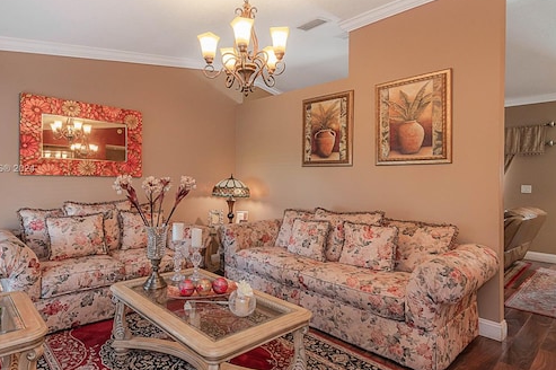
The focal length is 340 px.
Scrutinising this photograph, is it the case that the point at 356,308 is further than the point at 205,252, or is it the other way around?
the point at 205,252

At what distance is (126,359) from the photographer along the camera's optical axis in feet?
7.54

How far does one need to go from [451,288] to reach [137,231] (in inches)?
117

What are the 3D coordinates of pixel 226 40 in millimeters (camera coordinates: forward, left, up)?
(3839, 609, 1690)

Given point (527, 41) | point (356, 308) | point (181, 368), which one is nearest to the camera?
point (181, 368)

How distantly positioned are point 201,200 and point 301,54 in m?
2.45

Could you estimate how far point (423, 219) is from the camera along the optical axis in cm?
330

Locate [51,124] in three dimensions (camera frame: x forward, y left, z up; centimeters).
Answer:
(352, 250, 66)

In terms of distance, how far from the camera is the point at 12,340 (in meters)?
1.37

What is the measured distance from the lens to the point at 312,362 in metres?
2.39

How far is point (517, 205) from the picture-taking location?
6237mm

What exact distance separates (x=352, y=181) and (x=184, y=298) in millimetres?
2324

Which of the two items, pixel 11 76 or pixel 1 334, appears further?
pixel 11 76

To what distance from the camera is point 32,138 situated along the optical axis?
3403mm

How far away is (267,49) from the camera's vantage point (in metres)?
2.63

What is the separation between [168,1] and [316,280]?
2.75 meters

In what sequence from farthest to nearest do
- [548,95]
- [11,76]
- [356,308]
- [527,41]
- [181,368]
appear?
[548,95]
[527,41]
[11,76]
[356,308]
[181,368]

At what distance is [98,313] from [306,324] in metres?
1.91

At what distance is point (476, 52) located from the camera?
293cm

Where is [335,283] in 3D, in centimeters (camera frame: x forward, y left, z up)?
(272, -44, -76)

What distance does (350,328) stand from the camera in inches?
105

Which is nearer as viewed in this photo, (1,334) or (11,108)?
(1,334)

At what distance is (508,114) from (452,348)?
5415 millimetres
